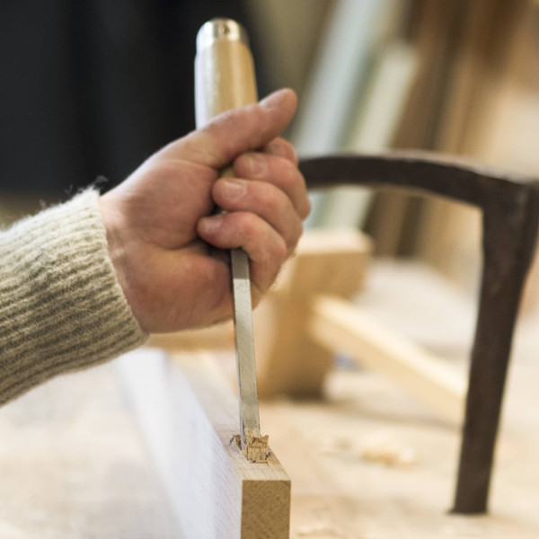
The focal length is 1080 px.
[request] Taking depth into account, what's the distance between the wood chisel near (209, 101) and the spot at pixel (157, 237) in centimeters?
[reply] 8.4
[request] Straight-line distance, the spot at pixel (62, 355) to the spot at pixel (251, 186) in centimeters?
[reply] 14.2
[request] Give me the depth of the wood chisel near (209, 101). (Unit: centimeters)
[reply] 62.3
[request] From the viewpoint of this shot, is the spot at pixel (62, 355) under 30 cm away? Answer yes or no.
[reply] No
[request] Along the viewing direction, how far away is the spot at pixel (251, 186) in centimeters?
[reply] 61.4
[request] Camera distance of the spot at pixel (157, 237) in centimeters?
[reply] 62.3
